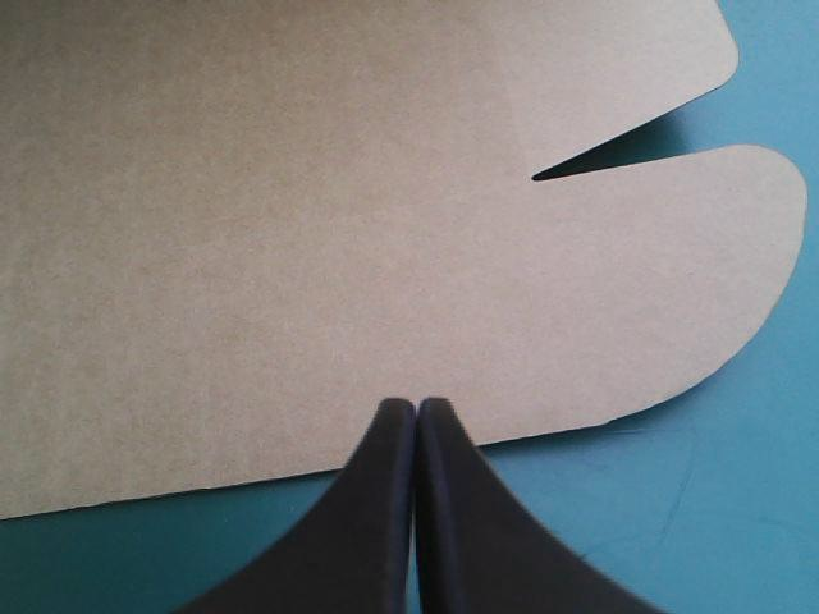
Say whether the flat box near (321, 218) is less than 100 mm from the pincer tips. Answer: No.
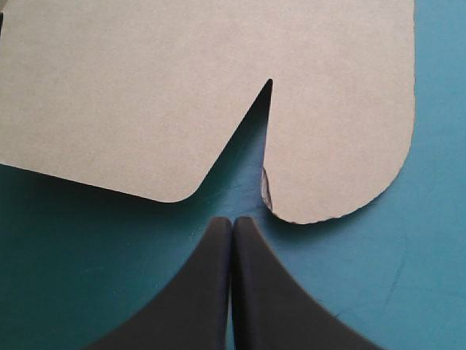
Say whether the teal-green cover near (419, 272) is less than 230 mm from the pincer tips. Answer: Yes.
